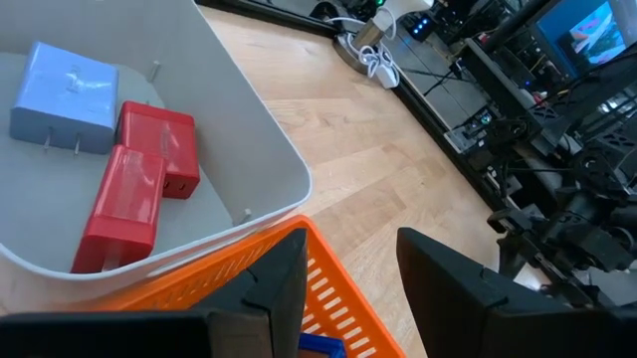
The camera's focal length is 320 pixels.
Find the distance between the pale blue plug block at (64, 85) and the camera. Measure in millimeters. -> approximately 189 millimeters
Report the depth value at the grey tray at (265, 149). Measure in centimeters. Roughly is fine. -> approximately 21 centimeters
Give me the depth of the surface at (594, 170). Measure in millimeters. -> approximately 454 millimeters
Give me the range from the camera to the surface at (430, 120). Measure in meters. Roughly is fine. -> approximately 0.65 meters
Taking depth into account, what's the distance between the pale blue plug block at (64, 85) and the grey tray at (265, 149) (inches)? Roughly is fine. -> approximately 5 inches
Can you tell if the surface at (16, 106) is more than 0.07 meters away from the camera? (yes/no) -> yes
